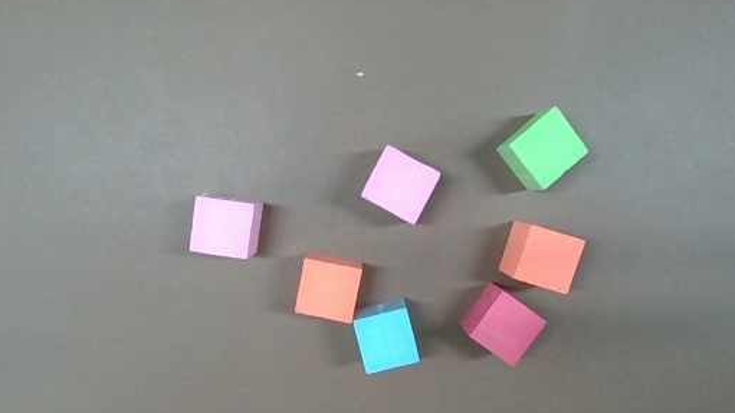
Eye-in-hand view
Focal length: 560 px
To fit around the orange block @ x=541, y=256, the fingers should spread 2.9 inches.
To fit around the reddish-pink block @ x=501, y=323, the fingers should spread 3.0 inches.
The straight-line distance between the orange block @ x=541, y=256 and the reddish-pink block @ x=501, y=323 is 3.2 inches.
